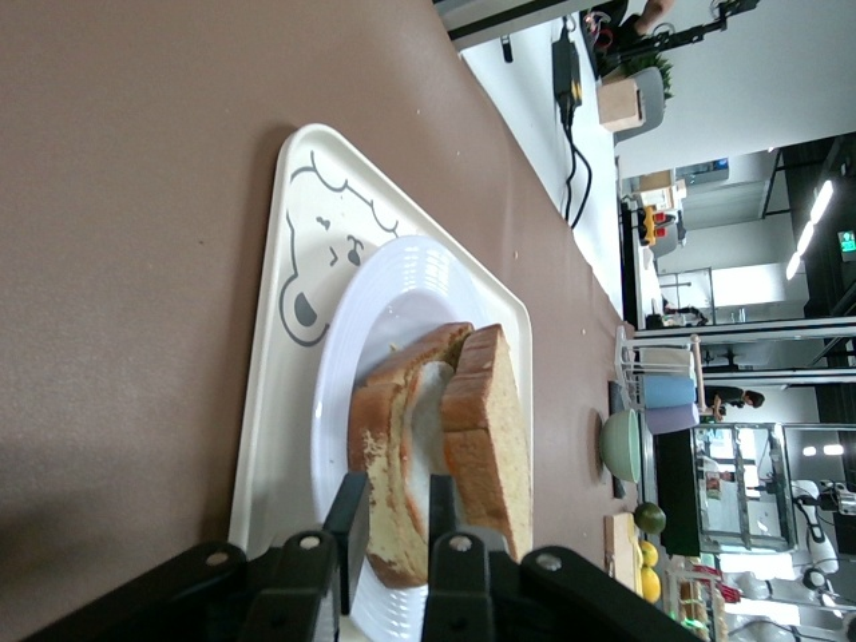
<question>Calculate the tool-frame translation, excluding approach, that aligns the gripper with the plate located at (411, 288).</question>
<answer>Left: 0.1 inches and up: 2.8 inches</answer>
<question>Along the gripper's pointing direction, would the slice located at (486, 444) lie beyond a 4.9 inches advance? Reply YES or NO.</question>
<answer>NO</answer>
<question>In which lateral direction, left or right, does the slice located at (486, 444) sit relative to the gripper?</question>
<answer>Right</answer>
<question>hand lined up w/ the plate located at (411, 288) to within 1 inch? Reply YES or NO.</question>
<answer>NO</answer>
